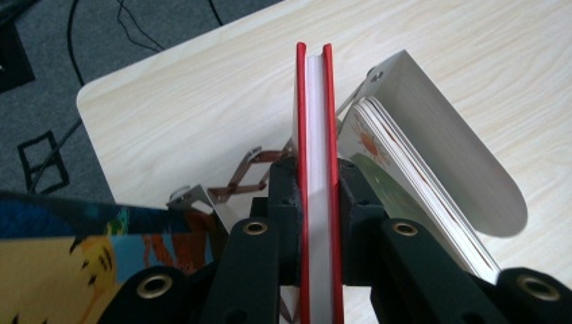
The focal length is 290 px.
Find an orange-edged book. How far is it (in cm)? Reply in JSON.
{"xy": [315, 111], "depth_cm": 10.0}
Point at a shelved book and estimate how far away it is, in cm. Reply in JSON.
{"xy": [444, 185], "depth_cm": 21.8}
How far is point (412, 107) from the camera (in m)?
0.201
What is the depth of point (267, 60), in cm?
37.3
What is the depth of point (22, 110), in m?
1.013
